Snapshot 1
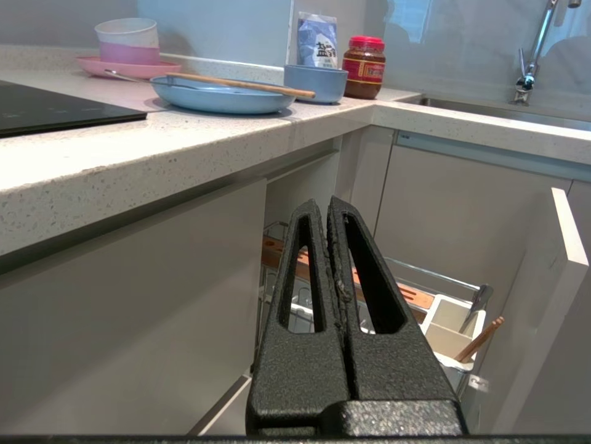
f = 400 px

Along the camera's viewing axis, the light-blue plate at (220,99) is 18.7 inches out.
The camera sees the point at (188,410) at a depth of 19.7 inches.
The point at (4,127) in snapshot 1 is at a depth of 12.4 inches.
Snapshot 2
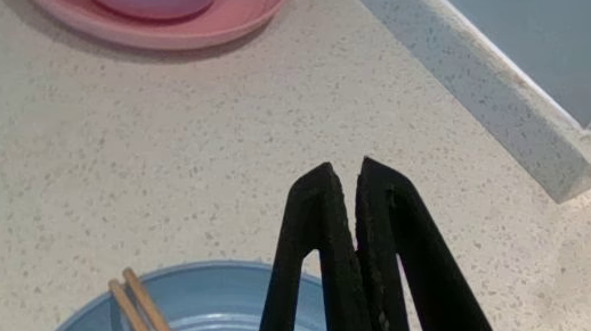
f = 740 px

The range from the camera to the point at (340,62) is 20.4 inches.
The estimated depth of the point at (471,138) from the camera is 19.4 inches.
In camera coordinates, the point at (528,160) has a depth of 18.9 inches.
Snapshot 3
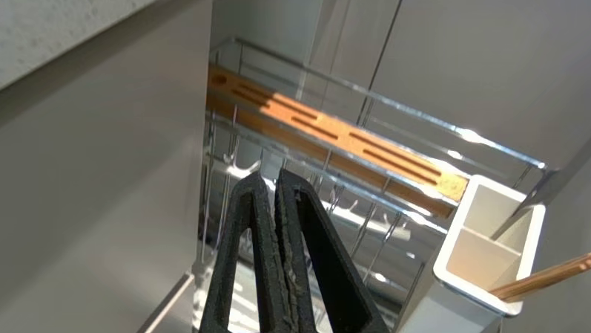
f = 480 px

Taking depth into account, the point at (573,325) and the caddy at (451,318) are 3.9 inches apart.
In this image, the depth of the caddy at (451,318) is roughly 18.7 inches.
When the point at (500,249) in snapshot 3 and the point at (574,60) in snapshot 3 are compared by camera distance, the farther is the point at (574,60) in snapshot 3.
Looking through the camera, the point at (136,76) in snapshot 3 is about 11.4 inches away.
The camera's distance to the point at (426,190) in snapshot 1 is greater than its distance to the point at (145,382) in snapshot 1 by 15.1 inches.
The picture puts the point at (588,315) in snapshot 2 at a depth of 16.2 inches.
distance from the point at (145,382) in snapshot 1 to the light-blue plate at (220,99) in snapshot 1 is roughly 13.0 inches
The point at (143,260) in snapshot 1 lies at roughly 14.4 inches from the camera.
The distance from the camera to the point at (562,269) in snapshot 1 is 15.7 inches.
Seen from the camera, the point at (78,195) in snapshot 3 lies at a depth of 11.0 inches.
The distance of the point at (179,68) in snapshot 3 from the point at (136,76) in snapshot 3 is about 2.0 inches.
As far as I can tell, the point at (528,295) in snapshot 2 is 16.2 inches from the camera.
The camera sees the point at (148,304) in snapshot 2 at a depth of 12.6 inches.
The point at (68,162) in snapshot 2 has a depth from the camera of 16.0 inches.
